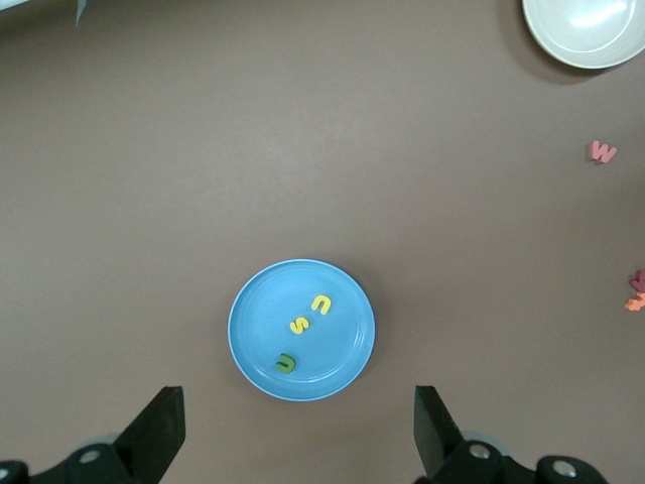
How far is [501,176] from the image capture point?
1.765 ft

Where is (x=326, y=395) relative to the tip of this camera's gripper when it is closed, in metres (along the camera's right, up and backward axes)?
(0.011, -0.143, -0.371)

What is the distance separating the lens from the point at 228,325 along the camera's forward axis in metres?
0.515

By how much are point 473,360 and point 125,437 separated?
0.538 metres

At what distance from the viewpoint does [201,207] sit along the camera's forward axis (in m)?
0.527

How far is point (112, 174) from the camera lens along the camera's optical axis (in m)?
0.518

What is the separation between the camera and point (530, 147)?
53.5cm

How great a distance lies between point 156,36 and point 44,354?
0.458 meters

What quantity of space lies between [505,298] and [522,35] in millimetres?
360

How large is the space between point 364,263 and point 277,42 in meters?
0.315

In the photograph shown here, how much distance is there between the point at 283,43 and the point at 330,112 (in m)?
0.106

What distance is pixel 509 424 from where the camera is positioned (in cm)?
57.9

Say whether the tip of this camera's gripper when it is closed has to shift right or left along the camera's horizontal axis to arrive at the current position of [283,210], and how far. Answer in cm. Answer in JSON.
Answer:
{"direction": "left", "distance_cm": 4.7}

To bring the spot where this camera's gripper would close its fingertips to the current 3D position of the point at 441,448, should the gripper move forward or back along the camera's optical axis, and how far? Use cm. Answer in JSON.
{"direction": "back", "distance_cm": 5.1}

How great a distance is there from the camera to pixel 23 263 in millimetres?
526

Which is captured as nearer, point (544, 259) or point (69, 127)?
point (69, 127)

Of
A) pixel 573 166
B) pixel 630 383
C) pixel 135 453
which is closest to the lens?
pixel 135 453

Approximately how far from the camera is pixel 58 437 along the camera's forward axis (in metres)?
0.554

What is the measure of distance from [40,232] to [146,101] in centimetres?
22.8

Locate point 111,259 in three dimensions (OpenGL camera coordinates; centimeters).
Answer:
(-29.3, -1.8, -53.0)

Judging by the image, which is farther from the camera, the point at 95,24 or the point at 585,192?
the point at 585,192

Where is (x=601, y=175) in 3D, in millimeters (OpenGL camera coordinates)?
(387, 99, -543)

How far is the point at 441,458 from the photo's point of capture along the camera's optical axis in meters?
0.113

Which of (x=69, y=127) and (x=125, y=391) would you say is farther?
(x=125, y=391)

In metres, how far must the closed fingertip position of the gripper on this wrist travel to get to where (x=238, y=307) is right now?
0.377

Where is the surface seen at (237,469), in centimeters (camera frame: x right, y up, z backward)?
(-13.0, -32.8, -57.0)

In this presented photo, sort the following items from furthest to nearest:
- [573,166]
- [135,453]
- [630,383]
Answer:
1. [630,383]
2. [573,166]
3. [135,453]
